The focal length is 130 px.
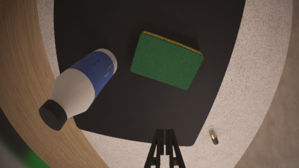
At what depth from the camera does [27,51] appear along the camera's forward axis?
3.468 ft

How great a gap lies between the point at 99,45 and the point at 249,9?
25.4 cm

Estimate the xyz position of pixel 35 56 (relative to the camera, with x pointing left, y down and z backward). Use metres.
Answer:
(1.283, -0.318, -1.076)

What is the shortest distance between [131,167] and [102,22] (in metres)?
0.463

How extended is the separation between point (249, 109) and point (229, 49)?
0.159 metres

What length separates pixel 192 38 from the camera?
0.186 m

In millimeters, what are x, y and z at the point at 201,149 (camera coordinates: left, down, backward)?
(-143, 183, -318)

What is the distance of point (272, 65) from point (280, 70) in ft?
0.104

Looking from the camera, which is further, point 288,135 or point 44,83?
point 44,83

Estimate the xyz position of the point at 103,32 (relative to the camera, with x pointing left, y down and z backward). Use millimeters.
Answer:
(77, -83, -197)

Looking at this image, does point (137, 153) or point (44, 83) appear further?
point (44, 83)

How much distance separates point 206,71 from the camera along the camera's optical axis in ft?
0.683

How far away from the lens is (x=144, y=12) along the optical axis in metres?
0.176

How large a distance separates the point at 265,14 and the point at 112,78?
0.298 meters

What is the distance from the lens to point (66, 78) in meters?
0.122

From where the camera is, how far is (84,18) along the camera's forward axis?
0.615 feet

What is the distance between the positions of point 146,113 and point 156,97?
47 mm

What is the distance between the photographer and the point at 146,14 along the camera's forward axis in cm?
17.7

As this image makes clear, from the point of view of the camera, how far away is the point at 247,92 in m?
0.216

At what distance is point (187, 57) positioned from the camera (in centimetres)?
17.6
